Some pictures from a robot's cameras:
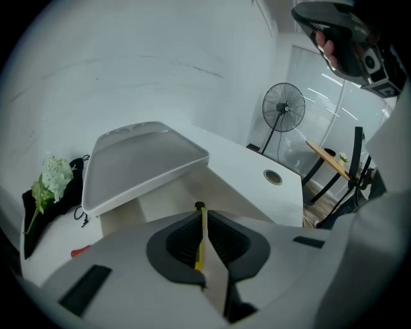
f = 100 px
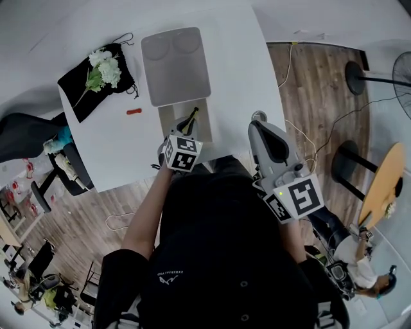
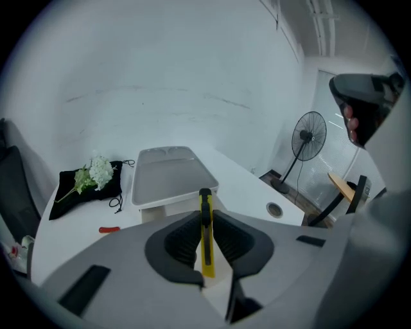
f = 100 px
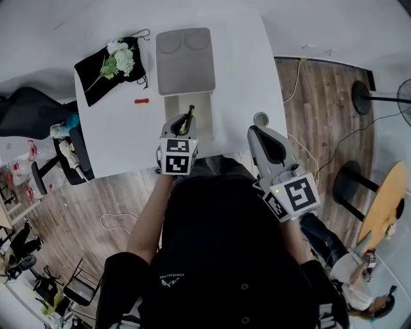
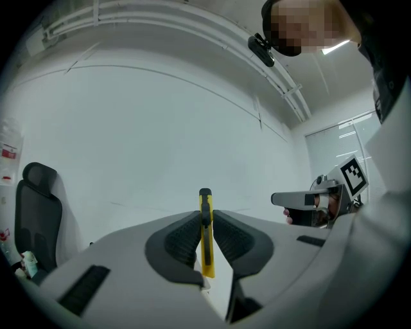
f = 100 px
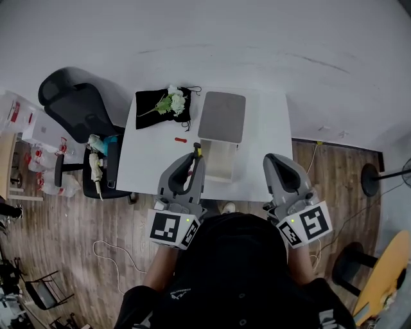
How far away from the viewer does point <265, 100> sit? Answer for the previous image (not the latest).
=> 145.2 centimetres
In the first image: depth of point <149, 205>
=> 15.3 centimetres
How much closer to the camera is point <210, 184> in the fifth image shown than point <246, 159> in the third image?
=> 32.9 centimetres
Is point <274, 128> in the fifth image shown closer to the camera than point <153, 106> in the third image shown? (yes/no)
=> No
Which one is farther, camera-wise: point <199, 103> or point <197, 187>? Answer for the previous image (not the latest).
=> Point <199, 103>
